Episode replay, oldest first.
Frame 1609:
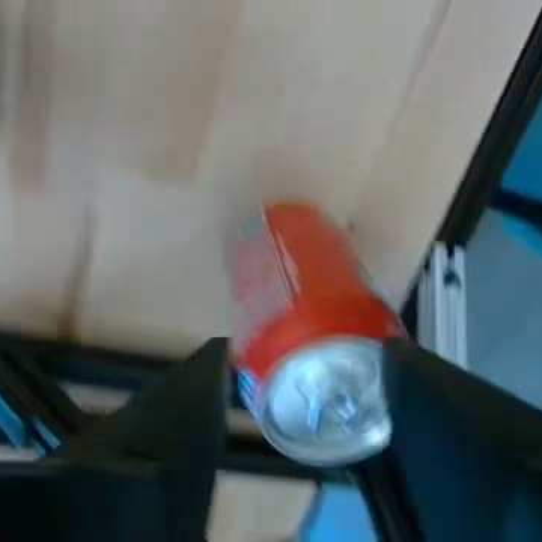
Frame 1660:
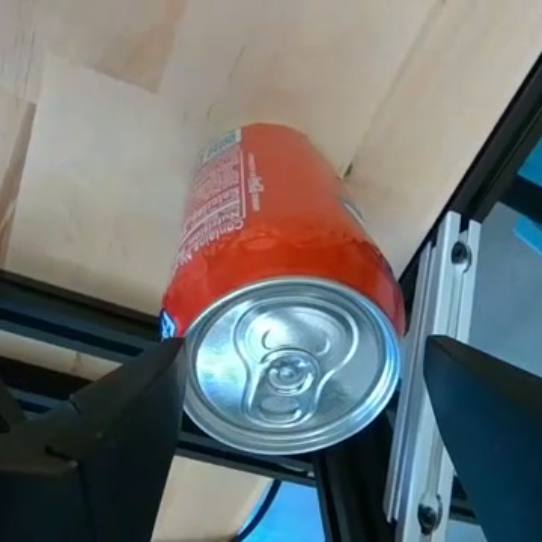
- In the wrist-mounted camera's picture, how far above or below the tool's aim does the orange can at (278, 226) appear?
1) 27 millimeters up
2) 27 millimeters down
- 1
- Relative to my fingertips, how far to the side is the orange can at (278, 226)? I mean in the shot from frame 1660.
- 7 millimeters left
